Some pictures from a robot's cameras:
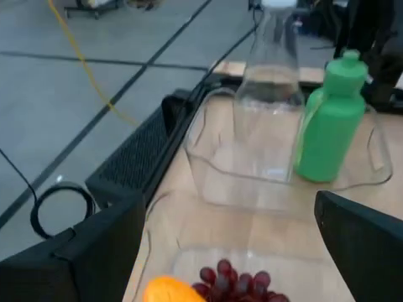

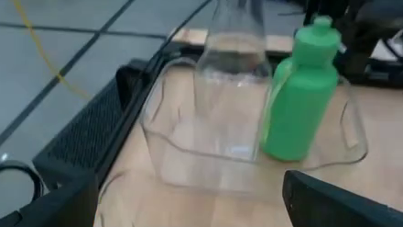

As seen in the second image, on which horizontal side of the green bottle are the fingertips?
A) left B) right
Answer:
A) left
